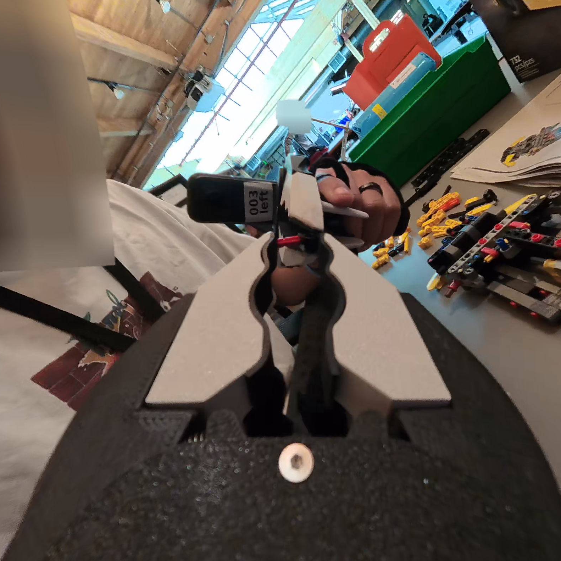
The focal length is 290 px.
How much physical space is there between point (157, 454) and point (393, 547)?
0.043 metres

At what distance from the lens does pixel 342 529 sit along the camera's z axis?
0.143 feet

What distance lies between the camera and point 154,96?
482.8 centimetres

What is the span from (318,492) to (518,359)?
185 millimetres

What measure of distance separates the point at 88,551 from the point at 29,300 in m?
0.279

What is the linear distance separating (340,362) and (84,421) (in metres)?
0.057

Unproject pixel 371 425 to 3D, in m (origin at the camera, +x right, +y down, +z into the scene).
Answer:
(0.019, 0.029, 0.058)

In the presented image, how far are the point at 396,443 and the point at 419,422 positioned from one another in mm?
10

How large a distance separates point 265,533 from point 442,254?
0.881 ft

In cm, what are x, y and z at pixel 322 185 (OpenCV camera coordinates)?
(3.2, -7.0, 20.4)

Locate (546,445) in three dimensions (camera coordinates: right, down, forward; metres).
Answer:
(0.130, 0.080, 0.133)

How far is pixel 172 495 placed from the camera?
0.049 metres

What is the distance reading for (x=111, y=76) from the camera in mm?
3861

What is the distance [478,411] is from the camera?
59 mm

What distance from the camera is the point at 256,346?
0.255 feet

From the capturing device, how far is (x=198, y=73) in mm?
4180

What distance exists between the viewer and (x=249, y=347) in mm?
78

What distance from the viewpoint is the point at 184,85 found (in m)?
4.610
